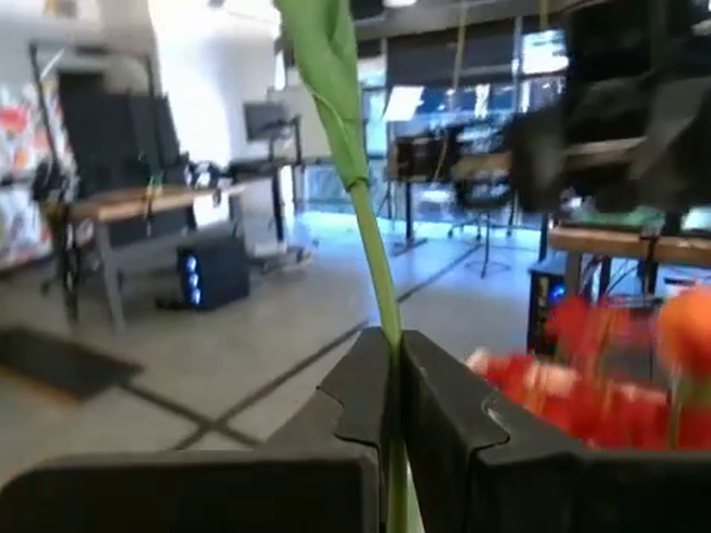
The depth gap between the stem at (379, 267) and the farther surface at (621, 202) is 0.16m.
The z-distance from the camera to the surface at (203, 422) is 2.07m.
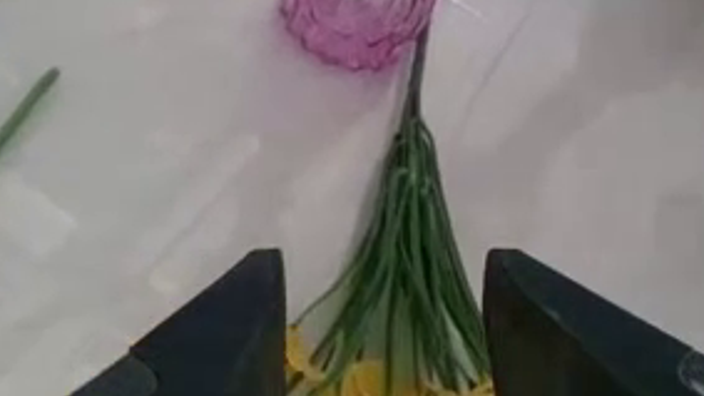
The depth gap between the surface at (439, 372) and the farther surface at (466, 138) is 0.10m.
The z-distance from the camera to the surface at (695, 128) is 0.44m.
